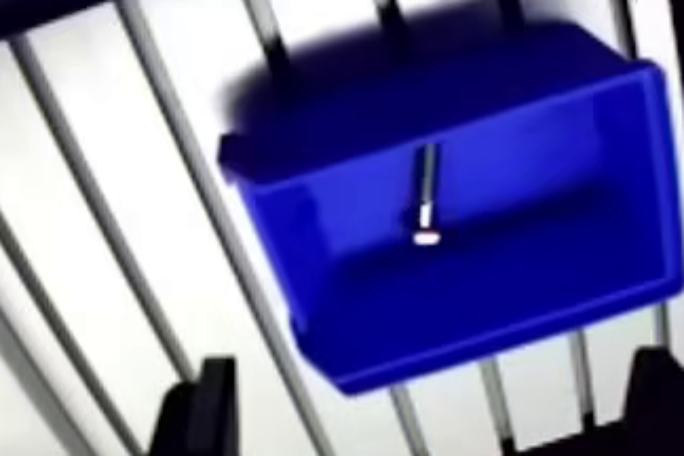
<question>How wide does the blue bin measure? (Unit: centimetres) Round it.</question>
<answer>Roughly 12 cm.</answer>
